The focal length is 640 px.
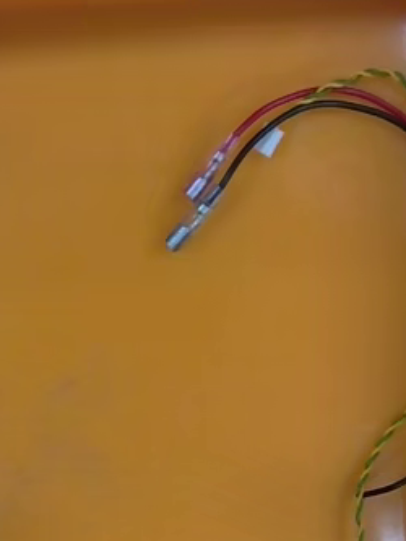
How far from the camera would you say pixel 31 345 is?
0.197 m

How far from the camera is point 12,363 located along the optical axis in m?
0.197

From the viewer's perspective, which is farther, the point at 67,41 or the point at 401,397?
the point at 401,397

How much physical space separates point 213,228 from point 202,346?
0.122 feet

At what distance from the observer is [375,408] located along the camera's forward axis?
0.213 meters

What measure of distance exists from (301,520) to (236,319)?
0.250ft

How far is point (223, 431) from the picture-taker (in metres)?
0.209

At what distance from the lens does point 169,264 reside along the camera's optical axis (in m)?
0.198

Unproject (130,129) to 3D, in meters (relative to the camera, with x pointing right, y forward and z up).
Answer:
(-0.021, 0.190, 0.040)

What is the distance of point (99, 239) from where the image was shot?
0.637ft

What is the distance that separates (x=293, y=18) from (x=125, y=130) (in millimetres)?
56

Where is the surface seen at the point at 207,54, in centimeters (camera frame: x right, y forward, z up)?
(0.1, 19.0, 6.1)

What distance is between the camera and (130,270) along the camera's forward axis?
197 millimetres

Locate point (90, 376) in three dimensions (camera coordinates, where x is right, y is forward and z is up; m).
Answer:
(-0.036, 0.200, -0.034)

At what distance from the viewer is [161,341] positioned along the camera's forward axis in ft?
0.661

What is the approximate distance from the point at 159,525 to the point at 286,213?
11.2cm

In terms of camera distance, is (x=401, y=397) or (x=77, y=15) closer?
(x=77, y=15)

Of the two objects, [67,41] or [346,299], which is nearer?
[67,41]

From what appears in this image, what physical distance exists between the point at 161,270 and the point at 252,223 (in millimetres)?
31

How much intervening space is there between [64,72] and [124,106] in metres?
0.019

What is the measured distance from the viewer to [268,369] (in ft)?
0.679
